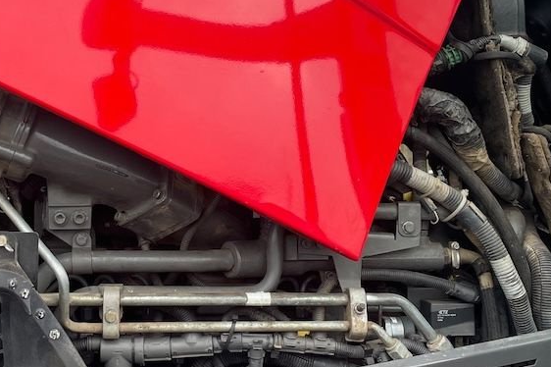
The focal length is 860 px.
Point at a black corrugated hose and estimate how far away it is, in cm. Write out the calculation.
Pixel: (476, 235)
Edges: (400, 159), (535, 329)
Apparent size = √((535 − 400)² + (329 − 159)²) = 217 px
Real size ≈ 29.0 cm
Depth = focal length × real size ÷ apparent size = 860 × 29.0 ÷ 217 = 114.9 cm
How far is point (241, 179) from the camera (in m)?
0.958
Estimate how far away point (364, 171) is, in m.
0.996
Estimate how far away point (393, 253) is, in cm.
115.7
